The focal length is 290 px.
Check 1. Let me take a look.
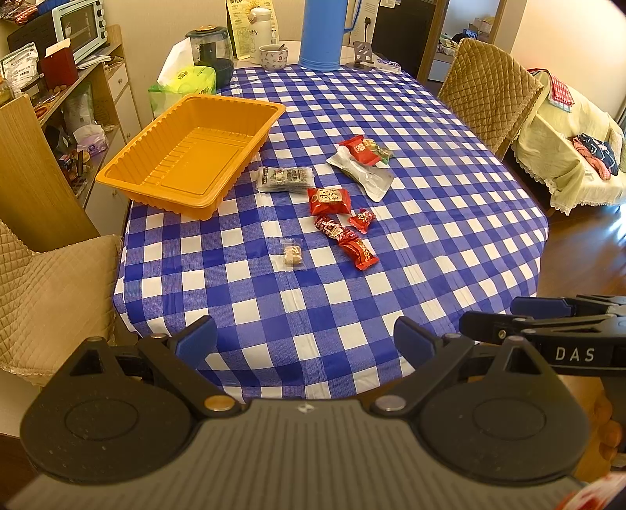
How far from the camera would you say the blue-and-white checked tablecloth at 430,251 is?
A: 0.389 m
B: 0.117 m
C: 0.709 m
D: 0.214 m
A
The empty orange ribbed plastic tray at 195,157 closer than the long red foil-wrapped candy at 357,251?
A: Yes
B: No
B
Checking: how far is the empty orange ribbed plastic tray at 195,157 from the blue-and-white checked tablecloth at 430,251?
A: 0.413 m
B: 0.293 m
A
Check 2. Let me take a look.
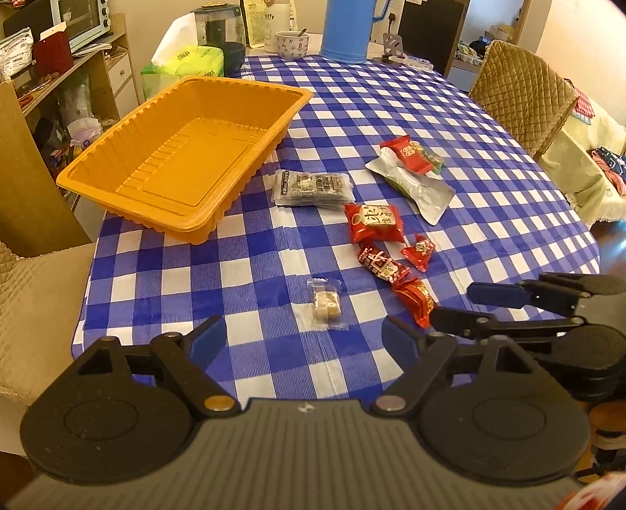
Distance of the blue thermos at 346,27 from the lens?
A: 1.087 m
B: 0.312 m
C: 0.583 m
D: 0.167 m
C
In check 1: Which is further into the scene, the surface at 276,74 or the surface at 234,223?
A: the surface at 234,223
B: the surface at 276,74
B
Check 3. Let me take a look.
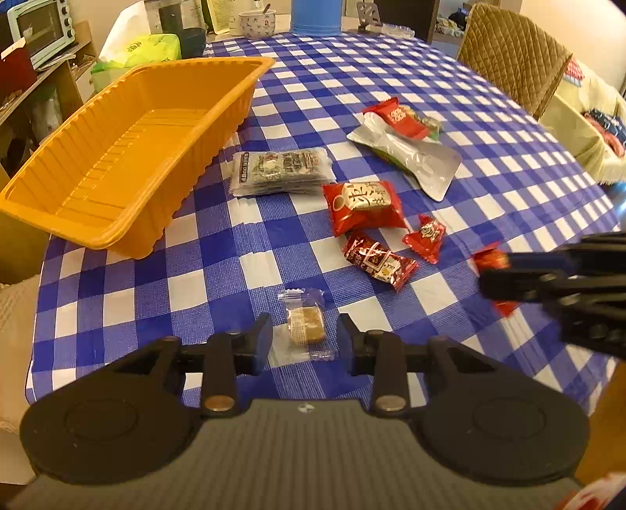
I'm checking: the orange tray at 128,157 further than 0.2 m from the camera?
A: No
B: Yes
B
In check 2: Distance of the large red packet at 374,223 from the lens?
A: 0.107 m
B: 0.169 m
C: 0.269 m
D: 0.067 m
C
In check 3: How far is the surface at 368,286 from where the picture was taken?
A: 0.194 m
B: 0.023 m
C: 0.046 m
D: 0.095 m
A
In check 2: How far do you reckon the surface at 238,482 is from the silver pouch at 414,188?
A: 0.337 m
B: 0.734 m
A
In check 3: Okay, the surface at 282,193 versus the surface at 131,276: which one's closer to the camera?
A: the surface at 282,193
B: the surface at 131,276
B
